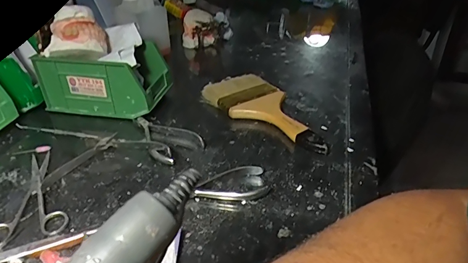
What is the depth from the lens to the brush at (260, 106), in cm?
51.8
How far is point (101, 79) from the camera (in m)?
0.507
